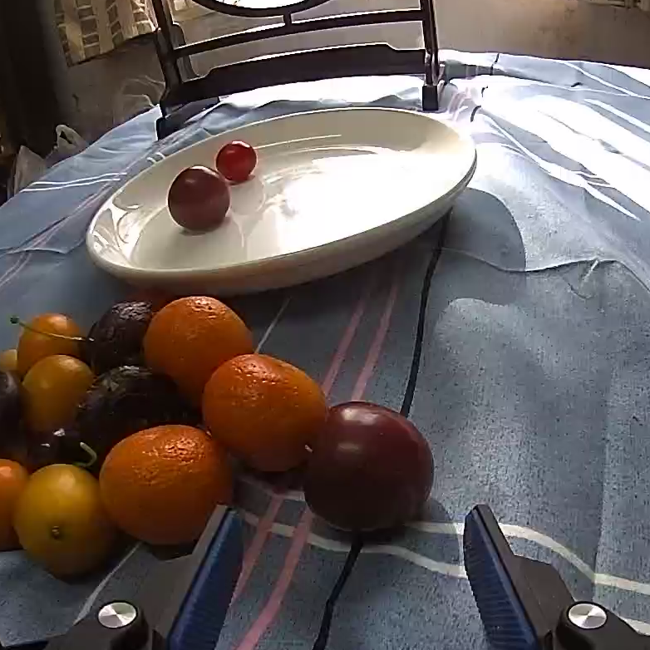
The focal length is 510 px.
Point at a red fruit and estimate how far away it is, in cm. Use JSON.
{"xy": [372, 465], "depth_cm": 13.8}
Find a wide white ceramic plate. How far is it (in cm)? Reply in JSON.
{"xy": [344, 183], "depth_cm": 33.6}
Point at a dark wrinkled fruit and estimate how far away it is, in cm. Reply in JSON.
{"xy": [118, 333], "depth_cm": 19.5}
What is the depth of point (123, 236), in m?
0.312
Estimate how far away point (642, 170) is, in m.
0.331
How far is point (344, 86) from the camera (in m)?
0.603
